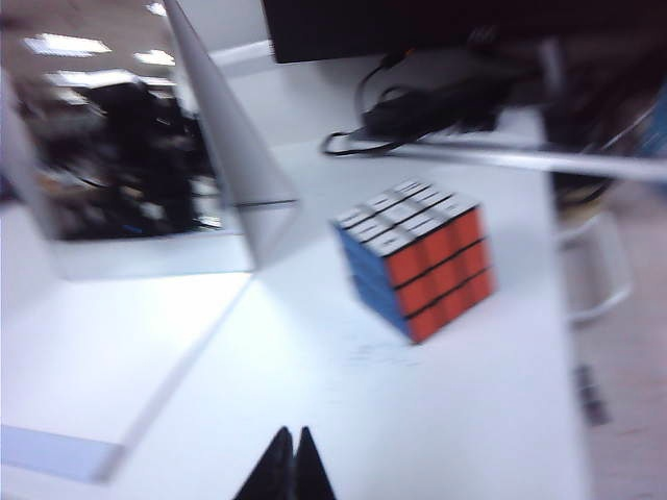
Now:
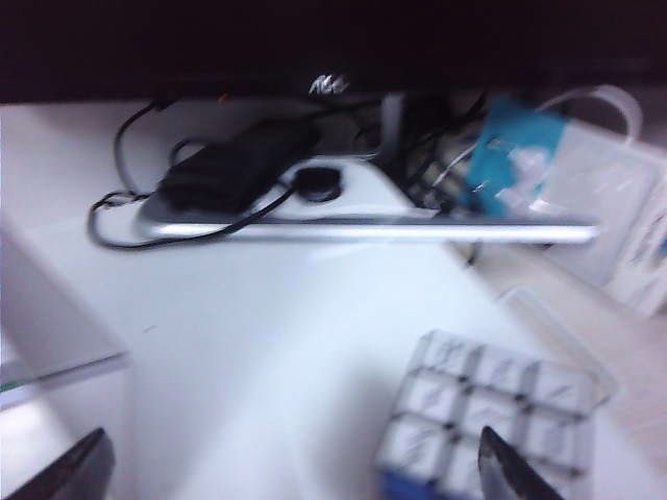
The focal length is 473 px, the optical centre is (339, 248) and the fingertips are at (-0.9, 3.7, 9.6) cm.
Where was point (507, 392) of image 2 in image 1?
[423, 204]
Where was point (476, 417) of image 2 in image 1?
[393, 210]
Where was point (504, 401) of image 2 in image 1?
[416, 207]
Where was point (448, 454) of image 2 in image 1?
[363, 220]
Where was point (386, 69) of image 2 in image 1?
[527, 20]
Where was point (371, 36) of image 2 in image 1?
out of view
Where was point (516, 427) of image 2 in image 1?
[408, 217]
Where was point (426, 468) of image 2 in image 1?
[348, 223]
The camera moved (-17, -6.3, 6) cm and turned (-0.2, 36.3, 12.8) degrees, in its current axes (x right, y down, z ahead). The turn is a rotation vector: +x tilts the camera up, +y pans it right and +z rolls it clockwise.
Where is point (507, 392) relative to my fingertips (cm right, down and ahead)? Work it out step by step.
Same point in image 1: (423, 204)
Lens distortion: small
Corrected for the turn = (423, 204) rotated by (0.2, -36.3, -12.8) degrees = (94, 215)
Parallax in x = 94 - 507 = -413 px
Pixels from centre = 94 - 339 = -245 px
Depth = (focal length · move right - pixels from centre · move ahead) / parallax = (473 · (-17) - (-245) · 6) / (-413) = (-8041 - (-1470)) / (-413) = -6571 / (-413) = 15.9 cm
Right of the camera = (x - centre x) · depth / focal length = (507 - 339) · 15.9 / 473 = 5.6 cm
Down from the camera = (y - centre y) · depth / focal length = (392 - 248) · 15.9 / 473 = 4.8 cm
Offset = (right, down, depth) - fingertips = (5.6, 4.8, 15.9) - (-0.9, 3.7, 9.6) = (6.5, 1.1, 6.3) cm
Is that point where the fingertips would close? no
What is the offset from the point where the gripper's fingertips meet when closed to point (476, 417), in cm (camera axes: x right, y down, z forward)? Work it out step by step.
Same point in image 1: (393, 210)
Lens distortion: small
Corrected for the turn = (393, 210) rotated by (0.2, -36.3, -12.8) degrees = (59, 228)
Parallax in x = 59 - 476 = -417 px
Pixels from centre = 59 - 339 = -280 px
Depth = (focal length · move right - pixels from centre · move ahead) / parallax = (473 · (-17) - (-280) · 6) / (-417) = (-8041 - (-1680)) / (-417) = -6361 / (-417) = 15.3 cm
Right of the camera = (x - centre x) · depth / focal length = (476 - 339) · 15.3 / 473 = 4.4 cm
Down from the camera = (y - centre y) · depth / focal length = (417 - 248) · 15.3 / 473 = 5.5 cm
Offset = (right, down, depth) - fingertips = (4.4, 5.5, 15.3) - (-0.9, 3.7, 9.6) = (5.3, 1.8, 5.7) cm
Is that point where the fingertips would close? no
